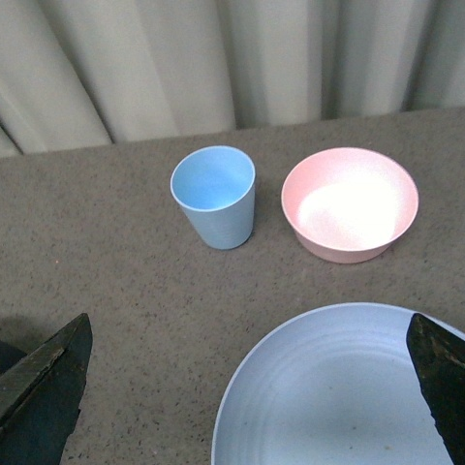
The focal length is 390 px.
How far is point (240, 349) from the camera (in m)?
0.34
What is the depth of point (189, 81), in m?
0.44
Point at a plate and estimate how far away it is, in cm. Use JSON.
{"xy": [324, 392], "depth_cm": 29.2}
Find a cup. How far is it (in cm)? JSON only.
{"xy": [212, 181], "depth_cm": 38.4}
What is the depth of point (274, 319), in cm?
34.4
